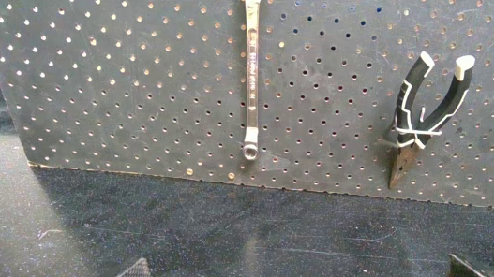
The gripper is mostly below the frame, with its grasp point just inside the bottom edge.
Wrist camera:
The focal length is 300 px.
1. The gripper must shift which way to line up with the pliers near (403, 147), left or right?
Right, judging by the image.
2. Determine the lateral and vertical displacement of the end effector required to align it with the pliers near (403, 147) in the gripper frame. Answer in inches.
It's 4.1 inches right and 2.1 inches down.
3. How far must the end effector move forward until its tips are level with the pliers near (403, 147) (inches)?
9.1 inches.
